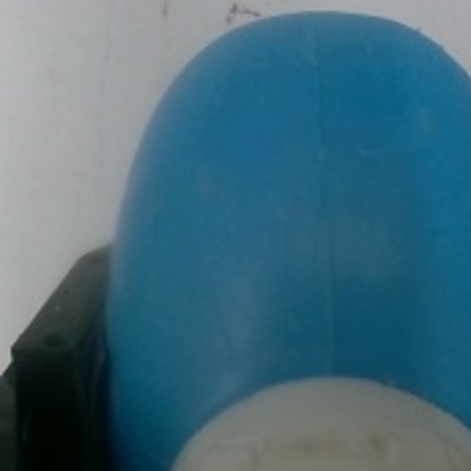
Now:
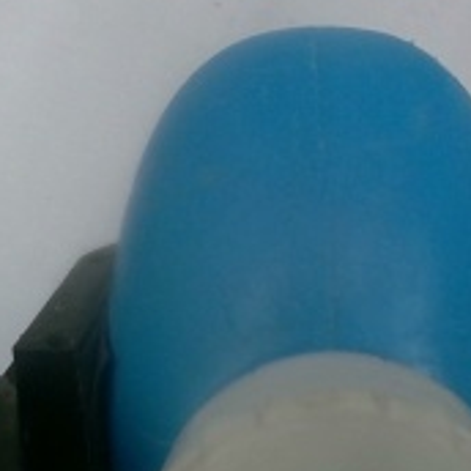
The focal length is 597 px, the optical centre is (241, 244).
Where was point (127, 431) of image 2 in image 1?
on the gripper
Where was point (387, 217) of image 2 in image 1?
moved
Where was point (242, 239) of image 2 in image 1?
moved
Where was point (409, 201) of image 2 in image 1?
moved
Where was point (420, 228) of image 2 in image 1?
moved
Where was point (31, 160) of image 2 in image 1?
out of view
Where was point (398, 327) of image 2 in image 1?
moved
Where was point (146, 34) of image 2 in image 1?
[11, 44]
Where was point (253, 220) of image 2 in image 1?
moved
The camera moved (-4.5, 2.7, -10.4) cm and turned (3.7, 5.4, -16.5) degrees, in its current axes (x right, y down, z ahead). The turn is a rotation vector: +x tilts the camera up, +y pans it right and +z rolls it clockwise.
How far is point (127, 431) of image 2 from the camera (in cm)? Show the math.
In image 1: it moves with the camera, so can't triangulate
Depth ≈ 7.7 cm
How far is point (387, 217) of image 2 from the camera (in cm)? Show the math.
In image 1: it moved, so can't triangulate
Depth ≈ 7.4 cm
